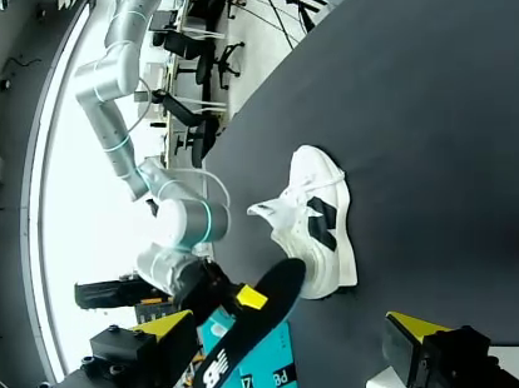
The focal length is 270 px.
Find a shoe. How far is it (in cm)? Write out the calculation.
Pixel: (309, 213)
Opposite edges: (289, 182), (355, 285)
Size in pixels = sqrt((355 - 289)^2 + (285 - 182)^2) = 122 px
Physical size ≈ 22.3 cm
Depth = focal length * physical size / size in pixels = 270 * 22.3 / 122 = 49.4 cm
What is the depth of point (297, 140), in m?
0.597
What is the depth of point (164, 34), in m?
2.389
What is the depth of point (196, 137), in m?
2.370
